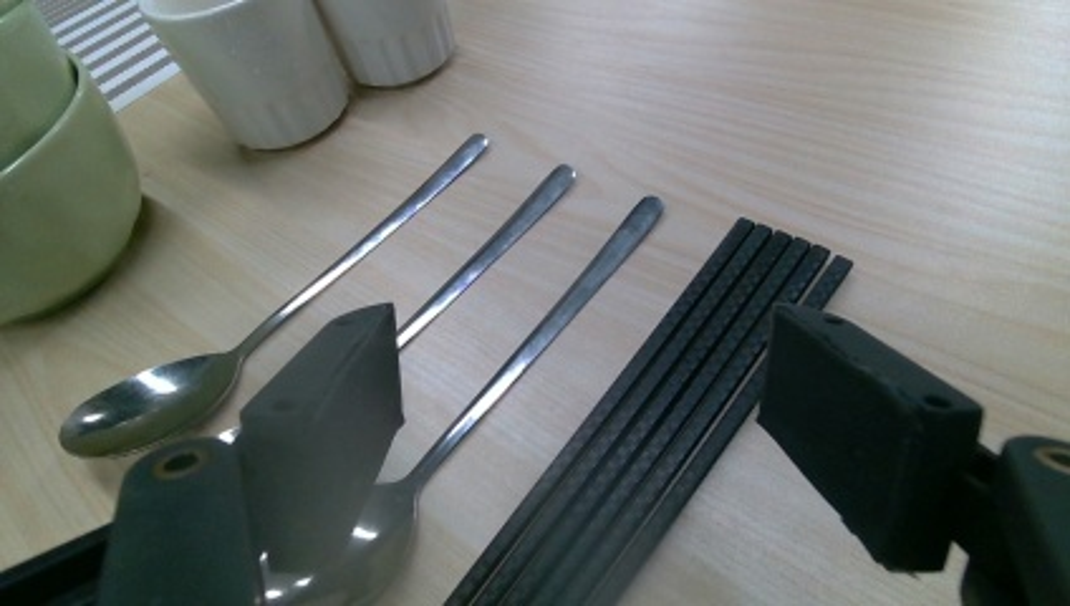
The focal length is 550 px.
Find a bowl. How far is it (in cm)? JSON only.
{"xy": [69, 183], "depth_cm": 18.7}
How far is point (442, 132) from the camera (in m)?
0.253
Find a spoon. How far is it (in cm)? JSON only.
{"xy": [150, 407], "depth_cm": 17.0}
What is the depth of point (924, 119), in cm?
21.9
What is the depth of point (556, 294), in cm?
19.2
